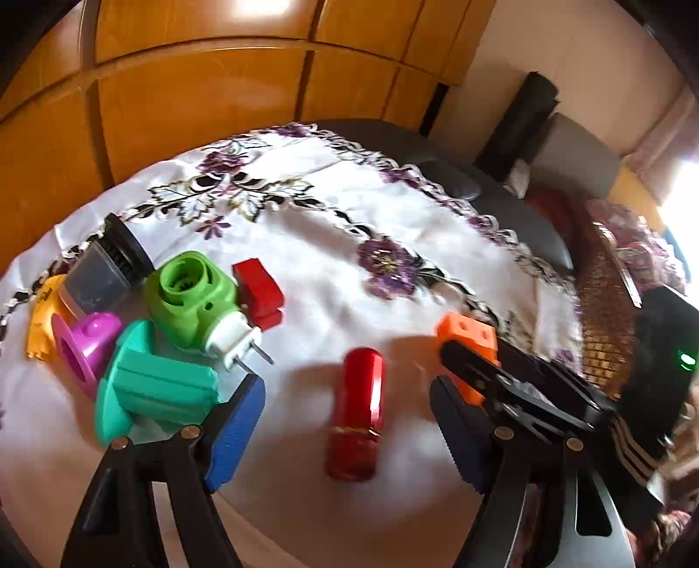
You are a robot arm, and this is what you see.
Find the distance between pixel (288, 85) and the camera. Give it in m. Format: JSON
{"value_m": 0.364}
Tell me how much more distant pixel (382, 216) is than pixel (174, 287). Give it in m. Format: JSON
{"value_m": 0.137}
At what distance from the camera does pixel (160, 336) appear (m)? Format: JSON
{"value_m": 0.135}
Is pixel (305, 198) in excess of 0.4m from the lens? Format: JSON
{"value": false}
